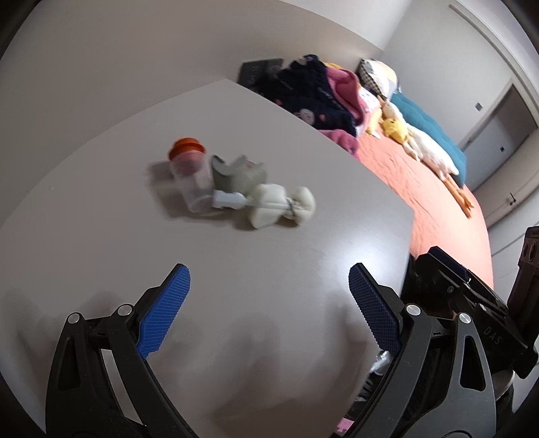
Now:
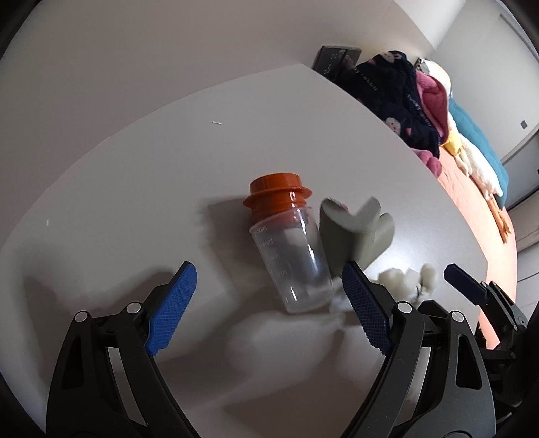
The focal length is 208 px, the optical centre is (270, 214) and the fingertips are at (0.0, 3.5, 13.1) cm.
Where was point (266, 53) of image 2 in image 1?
[195, 76]
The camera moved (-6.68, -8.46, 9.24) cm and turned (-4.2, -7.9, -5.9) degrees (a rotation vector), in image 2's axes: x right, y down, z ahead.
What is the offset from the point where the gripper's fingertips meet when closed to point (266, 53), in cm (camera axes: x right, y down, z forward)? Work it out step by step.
Same point in image 1: (195, 76)
Lens distortion: too large to triangulate
Depth by eye ≈ 21.8 cm
Right of the camera ≈ -0.5 cm
Down from the camera ≈ -21.6 cm
From the fingertips = (right, down, depth) − fingertips = (-0.5, -21.6, 21.8) − (0.0, 3.5, 13.1) = (-0.5, -25.1, 8.7) cm
Between the fingers? no
